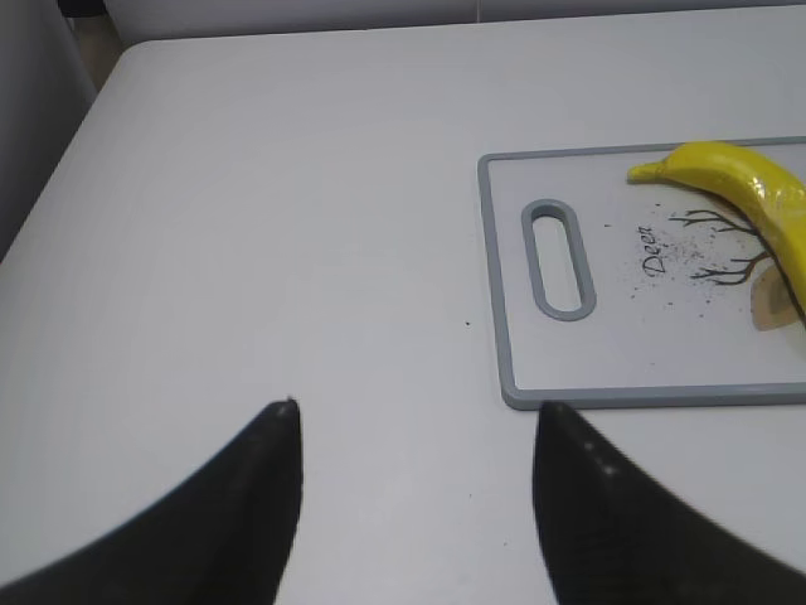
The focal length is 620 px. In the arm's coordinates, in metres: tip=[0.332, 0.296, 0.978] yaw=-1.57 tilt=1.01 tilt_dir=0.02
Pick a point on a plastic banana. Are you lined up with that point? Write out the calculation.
Plastic banana: at (771, 195)
Spot straight below the gripper: below the image
Offset right in the image ≈ 0.237 m
Offset up in the image ≈ 0.258 m
Image right, in the arm's axes = (cos(yaw), sin(yaw)) = (cos(-1.57), sin(-1.57)) = (0.001, -1.000)
Image up, in the arm's axes = (-sin(yaw), cos(yaw)) = (1.000, 0.001)
Move = offset right × image right + offset up × image up = 0.237 × (0.001, -1.000) + 0.258 × (1.000, 0.001) = (0.258, -0.237) m
Goal = tip + move = (0.332, 0.296) + (0.258, -0.237) = (0.590, 0.059) m
Distance to move = √(0.258² + (-0.237)²) = 0.350 m
Lined up (within 0.02 m)? 0.350 ≥ 0.02, so no
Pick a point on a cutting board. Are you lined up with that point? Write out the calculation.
Cutting board: at (650, 301)
Spot straight below the gripper: below the image
Offset right in the image ≈ 0.151 m
Offset up in the image ≈ 0.193 m
Image right, in the arm's axes = (cos(yaw), sin(yaw)) = (cos(-1.57), sin(-1.57)) = (0.001, -1.000)
Image up, in the arm's axes = (-sin(yaw), cos(yaw)) = (1.000, 0.001)
Move = offset right × image right + offset up × image up = 0.151 × (0.001, -1.000) + 0.193 × (1.000, 0.001) = (0.193, -0.151) m
Goal = tip + move = (0.332, 0.296) + (0.193, -0.151) = (0.525, 0.145) m
Distance to move = √(0.193² + (-0.151)²) = 0.245 m
Lined up (within 0.02 m)? 0.245 ≥ 0.02, so no
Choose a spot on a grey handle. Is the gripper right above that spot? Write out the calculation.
Grey handle: at (556, 208)
Spot straight below the gripper: below the image
Offset right in the image ≈ 0.102 m
Offset up in the image ≈ 0.284 m
Image right, in the arm's axes = (cos(yaw), sin(yaw)) = (cos(-1.57), sin(-1.57)) = (0.001, -1.000)
Image up, in the arm's axes = (-sin(yaw), cos(yaw)) = (1.000, 0.001)
Move = offset right × image right + offset up × image up = 0.102 × (0.001, -1.000) + 0.284 × (1.000, 0.001) = (0.284, -0.102) m
Goal = tip + move = (0.332, 0.296) + (0.284, -0.102) = (0.616, 0.194) m
Distance to move = √(0.284² + (-0.102)²) = 0.302 m
Lined up (within 0.02 m)? 0.302 ≥ 0.02, so no
